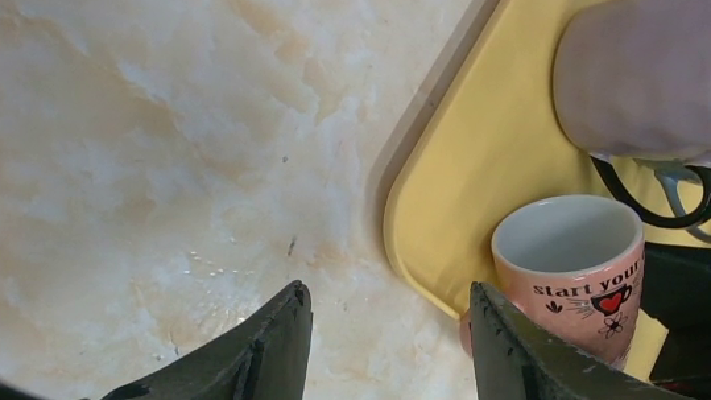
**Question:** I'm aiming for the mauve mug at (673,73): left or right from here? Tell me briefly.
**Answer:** My answer: right.

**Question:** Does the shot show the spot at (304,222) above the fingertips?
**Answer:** Yes.

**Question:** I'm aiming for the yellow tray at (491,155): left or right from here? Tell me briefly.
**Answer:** My answer: right.

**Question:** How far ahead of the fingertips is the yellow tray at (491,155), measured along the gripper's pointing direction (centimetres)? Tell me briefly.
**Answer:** Estimated 11.4 cm.

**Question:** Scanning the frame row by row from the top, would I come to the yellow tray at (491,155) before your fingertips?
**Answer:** Yes.

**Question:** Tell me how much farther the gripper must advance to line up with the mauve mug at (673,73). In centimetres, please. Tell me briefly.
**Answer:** 10.6 cm in the pointing direction.

